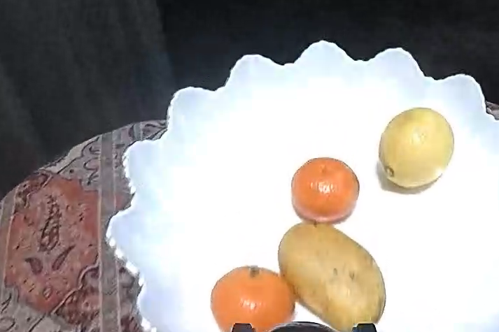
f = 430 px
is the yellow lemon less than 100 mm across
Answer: yep
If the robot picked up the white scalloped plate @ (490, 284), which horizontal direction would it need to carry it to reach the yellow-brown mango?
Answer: left
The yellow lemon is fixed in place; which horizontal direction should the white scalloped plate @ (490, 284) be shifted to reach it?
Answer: left
